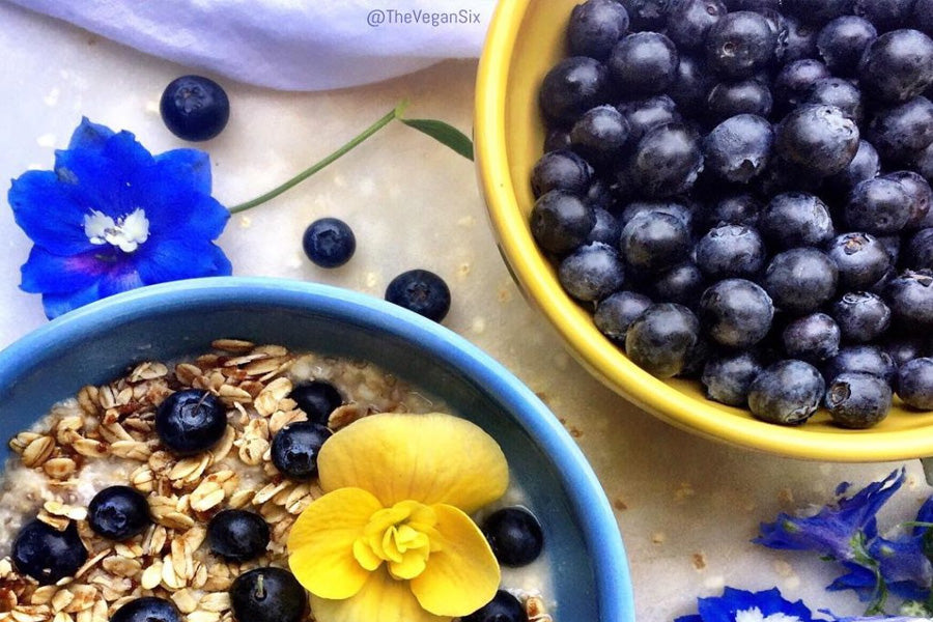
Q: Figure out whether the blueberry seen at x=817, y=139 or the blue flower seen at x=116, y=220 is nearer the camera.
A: The blueberry.
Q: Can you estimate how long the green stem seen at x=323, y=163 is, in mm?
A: Approximately 46 millimeters.
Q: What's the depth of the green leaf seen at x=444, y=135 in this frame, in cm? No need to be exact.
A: Approximately 34 centimeters.
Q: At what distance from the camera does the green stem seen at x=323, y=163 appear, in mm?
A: Approximately 346 millimeters.
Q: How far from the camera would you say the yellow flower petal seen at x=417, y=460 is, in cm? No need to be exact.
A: Approximately 30 centimeters.
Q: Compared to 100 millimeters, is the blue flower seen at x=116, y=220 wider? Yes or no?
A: No.
